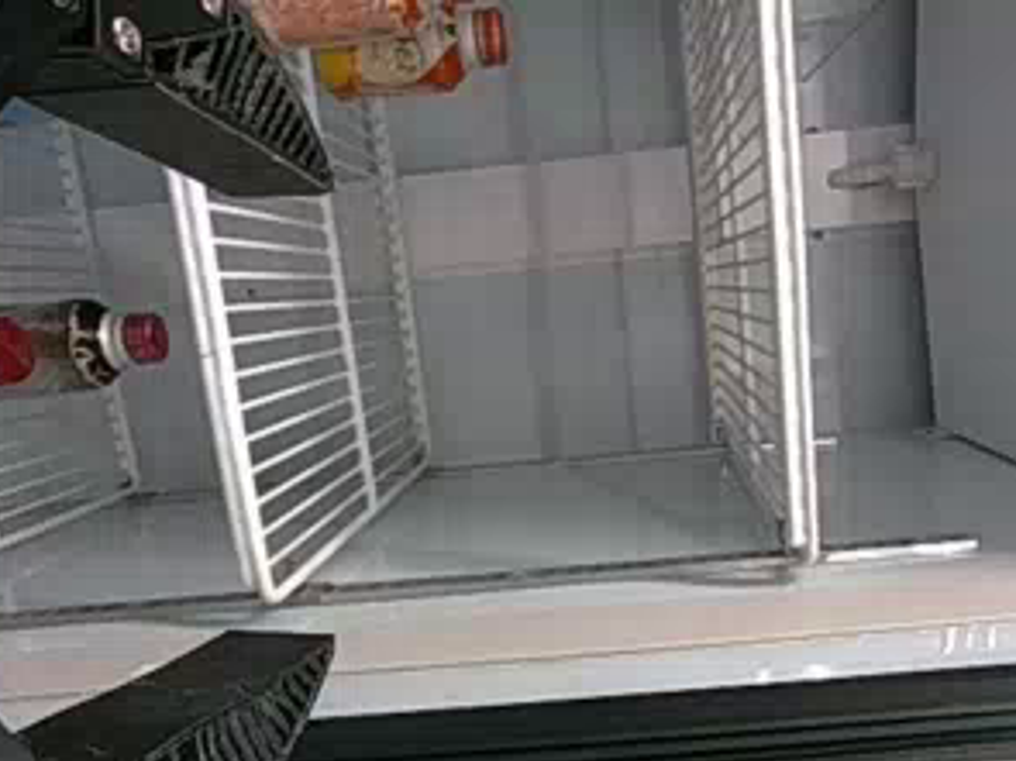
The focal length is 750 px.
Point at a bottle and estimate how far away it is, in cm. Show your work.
Pixel: (60, 349)
Edges: (70, 301), (78, 390)
Size in the image = sqrt((78 - 70)^2 + (390 - 301)^2) = 89 px
Real size ≈ 6.3 cm
Depth = focal length * real size / size in the image = 750 * 6.3 / 89 = 53.1 cm
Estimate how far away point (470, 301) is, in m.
0.700
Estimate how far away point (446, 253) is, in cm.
68.8
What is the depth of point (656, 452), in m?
0.685
